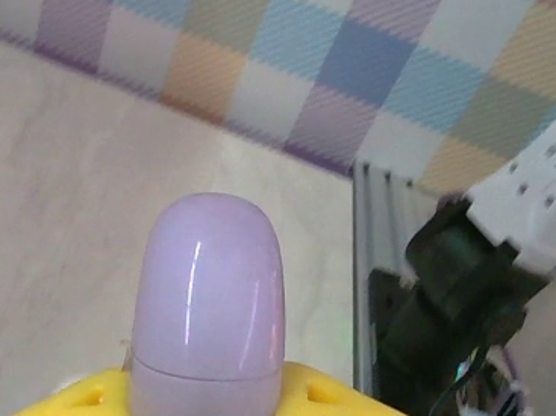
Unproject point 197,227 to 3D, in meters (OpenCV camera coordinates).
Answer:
(-0.010, 0.002, 0.075)

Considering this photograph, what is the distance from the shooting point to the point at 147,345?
70mm

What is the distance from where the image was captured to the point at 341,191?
0.708 m

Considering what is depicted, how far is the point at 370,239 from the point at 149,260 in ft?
1.935

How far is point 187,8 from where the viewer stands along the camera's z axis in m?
0.693

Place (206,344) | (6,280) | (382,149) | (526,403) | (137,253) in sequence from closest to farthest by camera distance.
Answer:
(206,344) < (6,280) < (137,253) < (526,403) < (382,149)

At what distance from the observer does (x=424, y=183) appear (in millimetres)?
798

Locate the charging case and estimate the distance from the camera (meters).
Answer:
(208, 342), 0.068 meters

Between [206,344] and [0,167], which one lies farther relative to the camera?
[0,167]

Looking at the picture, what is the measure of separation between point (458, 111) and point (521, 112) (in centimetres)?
7.1

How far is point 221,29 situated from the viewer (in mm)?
704

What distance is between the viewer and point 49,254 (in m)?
0.453

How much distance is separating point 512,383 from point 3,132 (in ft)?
1.700

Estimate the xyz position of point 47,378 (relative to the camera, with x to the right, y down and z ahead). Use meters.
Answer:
(-0.149, 0.112, 0.374)

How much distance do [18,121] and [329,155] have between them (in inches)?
15.42

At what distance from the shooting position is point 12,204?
478 millimetres

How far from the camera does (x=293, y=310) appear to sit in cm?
51.8

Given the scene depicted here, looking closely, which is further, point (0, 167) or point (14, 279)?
point (0, 167)
